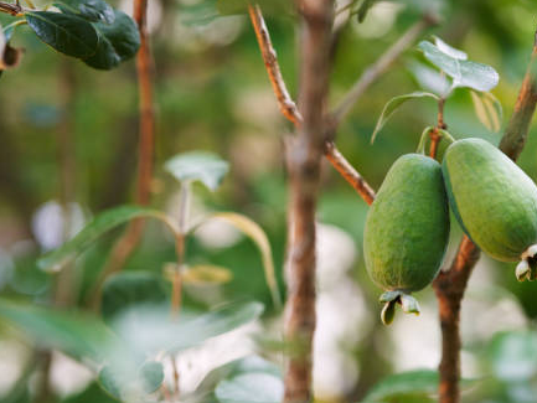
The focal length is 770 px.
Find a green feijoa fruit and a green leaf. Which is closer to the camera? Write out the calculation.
Green feijoa fruit: at (407, 227), depth ≈ 25.6 cm
Green leaf: at (46, 325), depth ≈ 21.7 cm
Comparison: 21.7 < 25.6
Closer: green leaf
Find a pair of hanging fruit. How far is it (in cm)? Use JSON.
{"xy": [475, 210], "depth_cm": 25.5}
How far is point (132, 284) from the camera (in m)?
0.369
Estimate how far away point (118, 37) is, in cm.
29.1
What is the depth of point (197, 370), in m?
0.369
